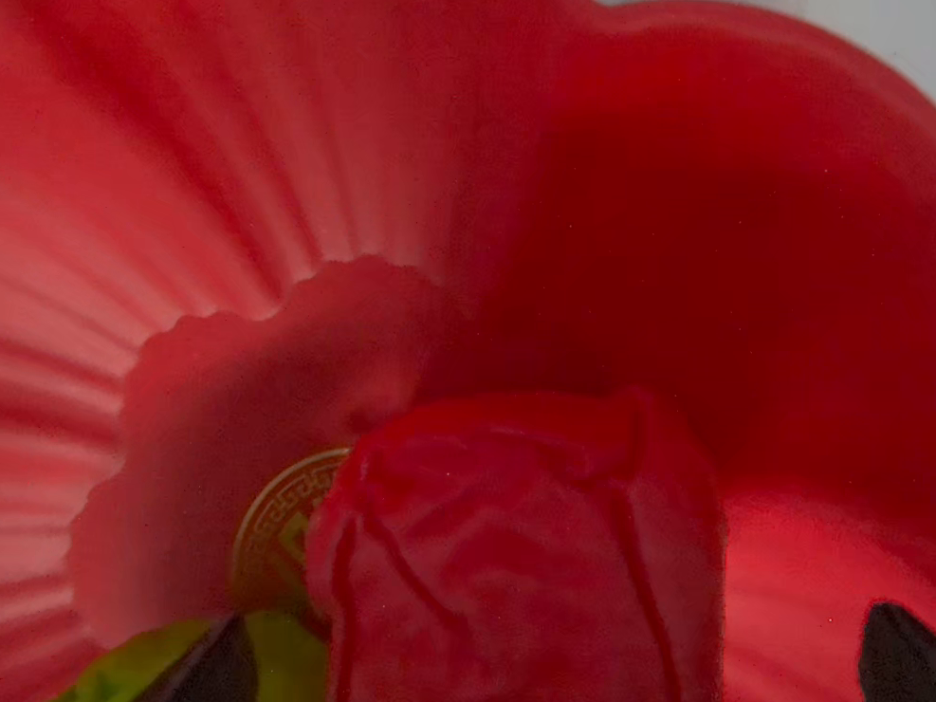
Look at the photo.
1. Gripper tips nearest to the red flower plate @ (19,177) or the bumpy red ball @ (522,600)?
The bumpy red ball.
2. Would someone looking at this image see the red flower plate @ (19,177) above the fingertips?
Yes.
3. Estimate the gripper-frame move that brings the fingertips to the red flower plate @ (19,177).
Left 92 mm, up 51 mm, forward 47 mm.
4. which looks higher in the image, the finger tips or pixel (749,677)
The finger tips.
